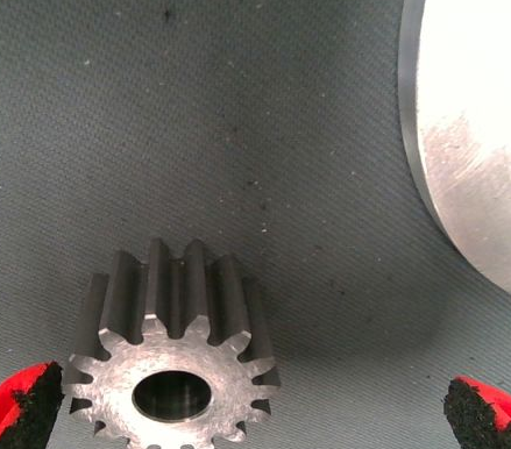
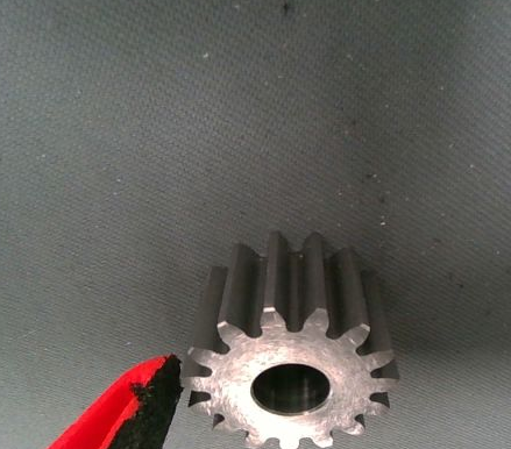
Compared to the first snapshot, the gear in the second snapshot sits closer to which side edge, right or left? Right
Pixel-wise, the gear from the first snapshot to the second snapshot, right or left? Right
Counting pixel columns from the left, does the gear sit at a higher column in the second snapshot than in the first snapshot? Yes
